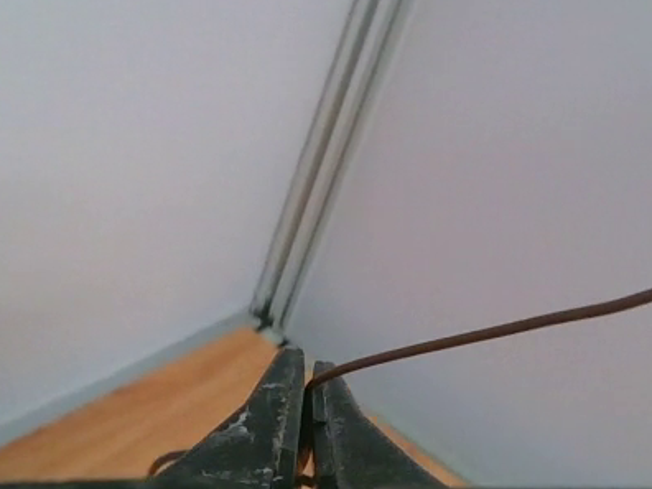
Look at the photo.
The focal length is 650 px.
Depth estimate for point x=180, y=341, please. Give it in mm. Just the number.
560
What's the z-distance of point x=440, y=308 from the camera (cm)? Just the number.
57.9
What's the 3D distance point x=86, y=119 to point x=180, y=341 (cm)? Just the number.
24.8
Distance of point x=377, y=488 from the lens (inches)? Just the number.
2.9
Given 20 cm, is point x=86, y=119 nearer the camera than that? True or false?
False
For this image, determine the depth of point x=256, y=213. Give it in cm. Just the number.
58.2
